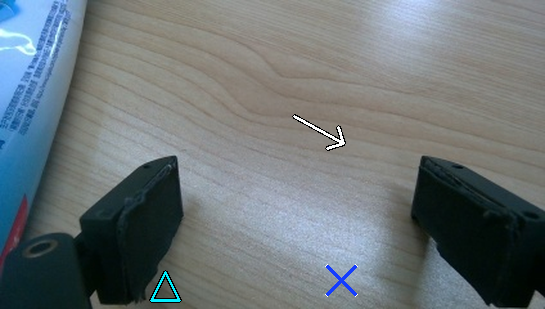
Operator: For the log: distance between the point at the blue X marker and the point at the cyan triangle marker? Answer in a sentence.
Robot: They're about 5.8 cm apart.
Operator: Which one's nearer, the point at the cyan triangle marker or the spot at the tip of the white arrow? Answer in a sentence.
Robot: The point at the cyan triangle marker sits closer.
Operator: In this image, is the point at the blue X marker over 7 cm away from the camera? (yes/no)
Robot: Yes
